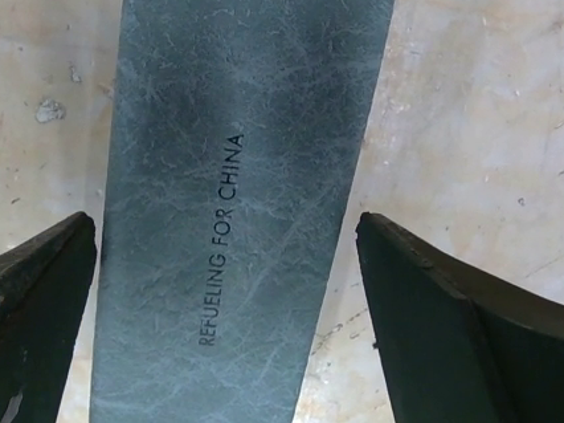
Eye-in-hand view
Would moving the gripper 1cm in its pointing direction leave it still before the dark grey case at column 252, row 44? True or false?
True.
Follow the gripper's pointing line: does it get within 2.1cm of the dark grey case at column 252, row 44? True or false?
False.
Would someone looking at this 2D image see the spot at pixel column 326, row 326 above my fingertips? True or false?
False.
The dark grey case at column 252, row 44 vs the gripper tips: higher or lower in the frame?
Higher.
